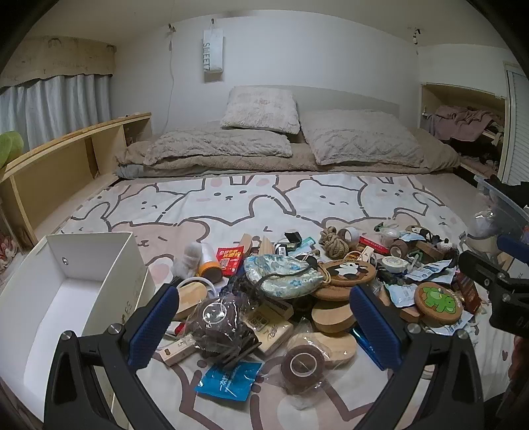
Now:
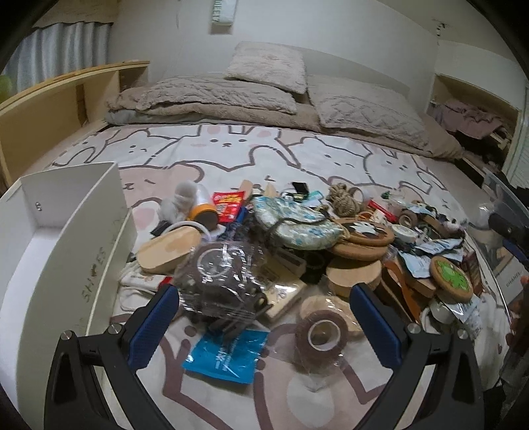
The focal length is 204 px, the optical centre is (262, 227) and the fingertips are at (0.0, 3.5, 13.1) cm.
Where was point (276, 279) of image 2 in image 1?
[267, 322]
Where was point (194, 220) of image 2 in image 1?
[202, 276]
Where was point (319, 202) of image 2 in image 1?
[310, 248]
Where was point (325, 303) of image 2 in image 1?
[304, 340]
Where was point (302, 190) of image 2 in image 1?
[294, 239]
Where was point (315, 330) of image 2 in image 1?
[296, 361]
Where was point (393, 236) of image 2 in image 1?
[375, 273]
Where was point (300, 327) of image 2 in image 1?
[284, 358]
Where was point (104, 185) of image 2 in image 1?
[126, 253]
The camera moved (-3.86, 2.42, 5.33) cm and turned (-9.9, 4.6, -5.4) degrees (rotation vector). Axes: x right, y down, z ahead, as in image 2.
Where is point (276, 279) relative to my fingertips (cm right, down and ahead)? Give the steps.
Same point in image 1: (267, 322)
Lens distortion: small
With the camera's turn undone = (267, 322) rotated by (9.9, -4.6, 5.4) degrees = (244, 281)
Parallax in x = 244 − 276 = -32 px
Pixels from centre = 244 − 262 = -18 px
Depth = (focal length × move right − pixels from centre × move ahead) ÷ parallax = (204 × (-3.86) − (-18) × 5.33) ÷ (-32) = (-787.44 − (-95.94)) ÷ (-32) = -691.5 ÷ (-32) = 21.6 cm
Right of the camera ≈ 1.6 cm
Down from the camera ≈ 5.6 cm
Offset = (right, down, depth) − fingertips = (1.6, 5.6, 21.6) − (0.0, 3.5, 13.1) = (1.6, 2.1, 8.5) cm
Is that point where the fingertips would close? no
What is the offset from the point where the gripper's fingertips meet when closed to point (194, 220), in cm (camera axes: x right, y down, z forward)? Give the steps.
Same point in image 1: (202, 276)
Lens distortion: too large to triangulate
Estimated depth ≈ 27.8 cm
Right of the camera ≈ -9.5 cm
Down from the camera ≈ -0.9 cm
Offset = (right, down, depth) − fingertips = (-9.5, -0.9, 27.8) − (0.0, 3.5, 13.1) = (-9.5, -4.4, 14.7) cm
Is that point where the fingertips would close? no
